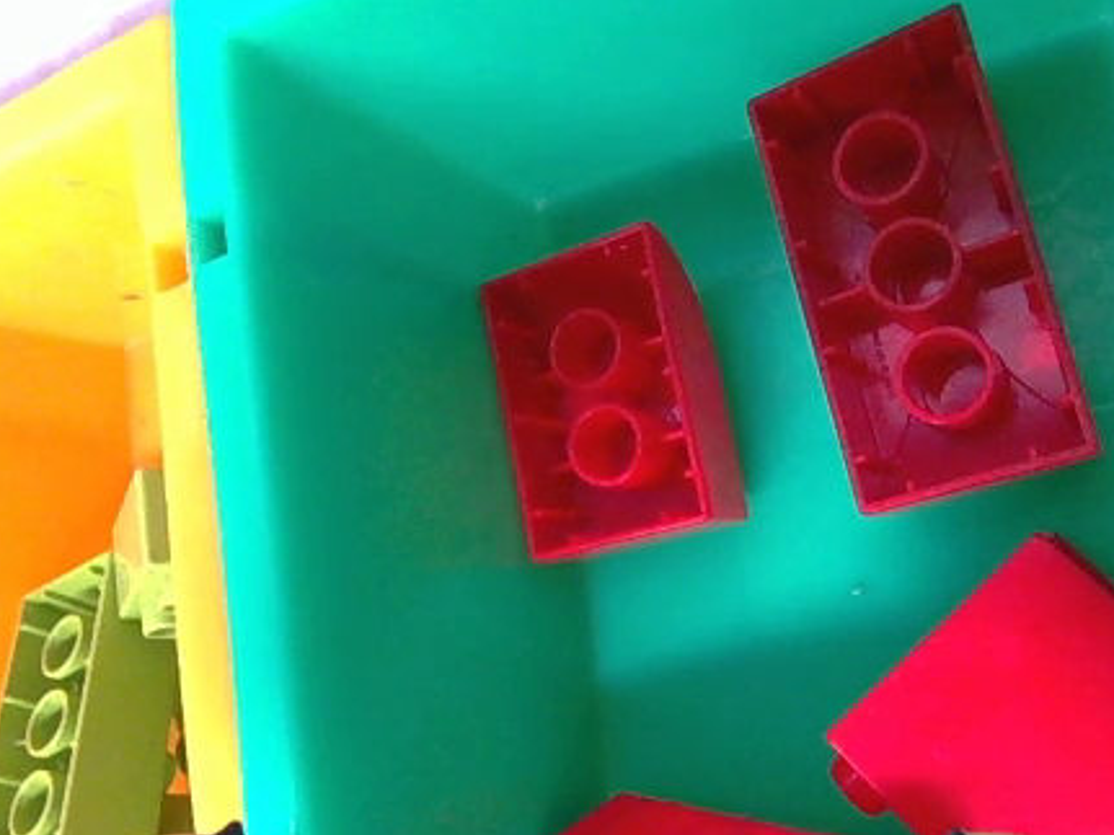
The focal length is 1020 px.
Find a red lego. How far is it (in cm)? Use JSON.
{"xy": [949, 373], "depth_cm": 14.4}
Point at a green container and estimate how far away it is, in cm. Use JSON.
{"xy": [461, 76], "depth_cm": 14.6}
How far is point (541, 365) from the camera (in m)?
0.173
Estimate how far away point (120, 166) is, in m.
0.160
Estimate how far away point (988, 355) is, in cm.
13.5
